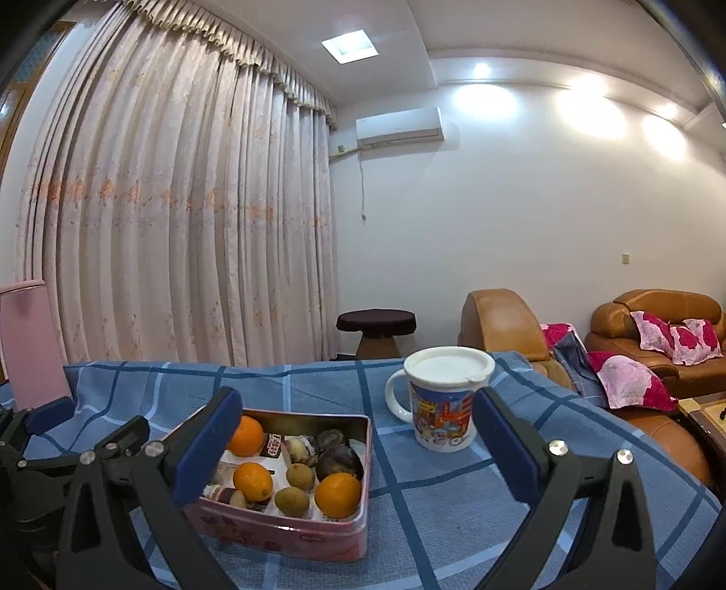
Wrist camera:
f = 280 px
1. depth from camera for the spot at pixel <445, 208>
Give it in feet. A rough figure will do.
I'd say 7 ft.
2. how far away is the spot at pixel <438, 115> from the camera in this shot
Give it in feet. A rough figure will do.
Estimated at 6 ft.
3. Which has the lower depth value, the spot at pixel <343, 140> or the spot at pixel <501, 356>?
The closer one is the spot at pixel <501, 356>.
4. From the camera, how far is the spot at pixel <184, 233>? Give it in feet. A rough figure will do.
Maybe 4 ft.
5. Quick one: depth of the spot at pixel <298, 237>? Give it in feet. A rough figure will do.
Maybe 7 ft.
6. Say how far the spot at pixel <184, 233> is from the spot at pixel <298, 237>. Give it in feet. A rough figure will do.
Around 4 ft, point to point.
